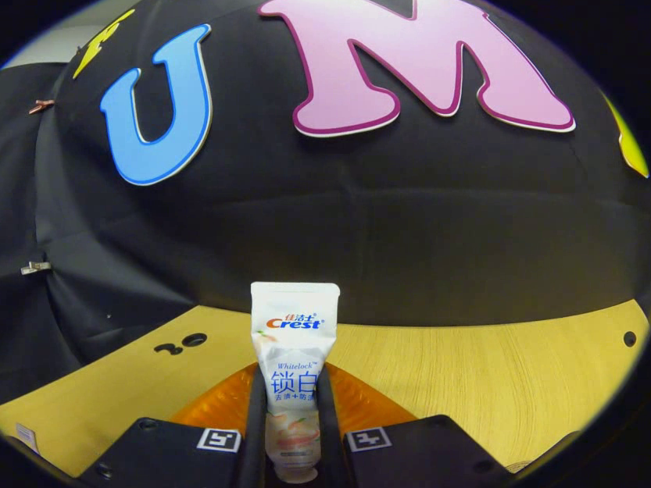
- What depth would a depth sensor at the camera report for the point at (427, 178)?
A. 52.8 centimeters
B. 107.6 centimeters
C. 25.9 centimeters
D. 12.7 centimeters
- C
- From where this photo was taken, how far away is the point at (83, 302)?
A. 82.2 centimeters
B. 47.6 centimeters
- B
- Which is closest to the camera between the point at (133, 335) and the point at (491, 331)?
A. the point at (133, 335)
B. the point at (491, 331)
- B
- camera to the point at (139, 264) distance pls
A. 50.6 centimeters
B. 74.4 centimeters
- A
- Please give distance of the point at (199, 289) from the point at (139, 264).
A. 67.4 centimeters
B. 19.7 centimeters
C. 36.4 centimeters
D. 124.8 centimeters
- B
